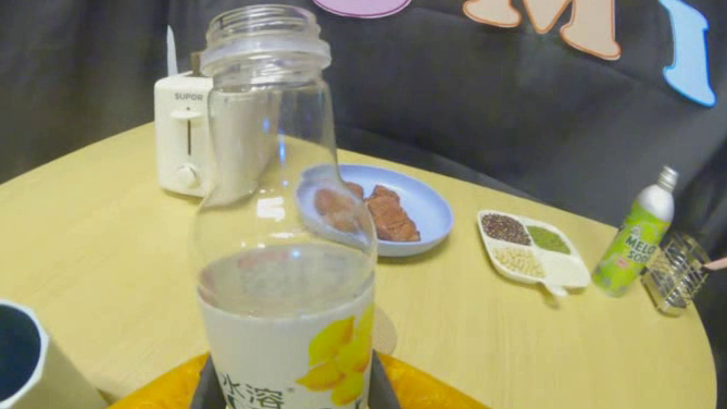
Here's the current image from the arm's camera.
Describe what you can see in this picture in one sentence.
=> An open clear bottle stands close to the camera at a light wooden table that also holds a white toaster, a blue plate of brown food, a sectioned dish of beans or grains, a green bottle and a metal rack, with a dark cloth behind.
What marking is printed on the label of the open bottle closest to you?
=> The white label has yellow fruit-like shapes and dark Chinese characters printed on it.
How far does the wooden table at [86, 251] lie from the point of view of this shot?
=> 11.6 in
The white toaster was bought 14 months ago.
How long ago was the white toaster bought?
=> The white toaster was bought 14 months ago.
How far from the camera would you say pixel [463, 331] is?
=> 11.8 in
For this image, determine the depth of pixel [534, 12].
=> 20.7 in
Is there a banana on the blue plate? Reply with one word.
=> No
